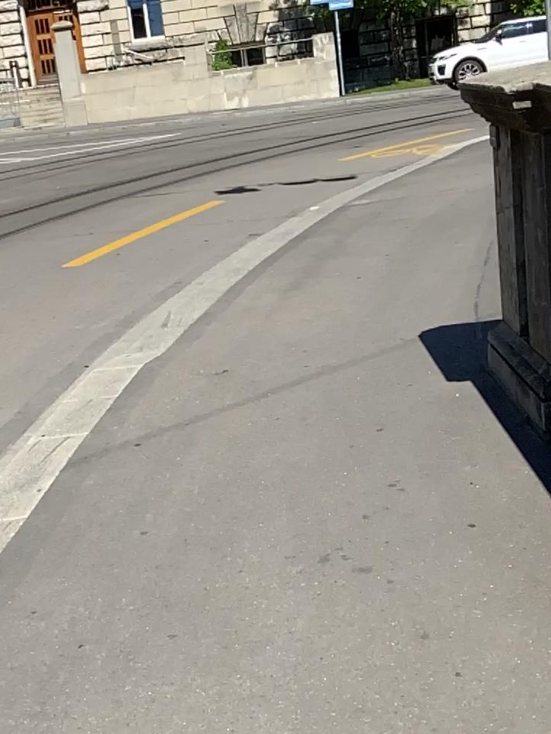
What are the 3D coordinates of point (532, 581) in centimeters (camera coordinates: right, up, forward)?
(61, -51, 292)

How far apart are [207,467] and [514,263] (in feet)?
3.87

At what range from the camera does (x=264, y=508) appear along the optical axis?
350 cm

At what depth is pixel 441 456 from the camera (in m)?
3.77

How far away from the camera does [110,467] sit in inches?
155

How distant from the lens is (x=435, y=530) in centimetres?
325

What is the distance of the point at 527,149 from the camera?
3675mm

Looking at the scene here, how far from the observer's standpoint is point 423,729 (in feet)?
7.66

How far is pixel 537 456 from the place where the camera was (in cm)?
372

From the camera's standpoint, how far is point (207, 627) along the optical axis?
285 cm

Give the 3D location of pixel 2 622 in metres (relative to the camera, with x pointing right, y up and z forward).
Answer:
(-0.68, -0.64, 2.99)

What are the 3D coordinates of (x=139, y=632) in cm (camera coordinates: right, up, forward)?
(-32, -64, 286)

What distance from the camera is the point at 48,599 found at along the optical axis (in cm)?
309
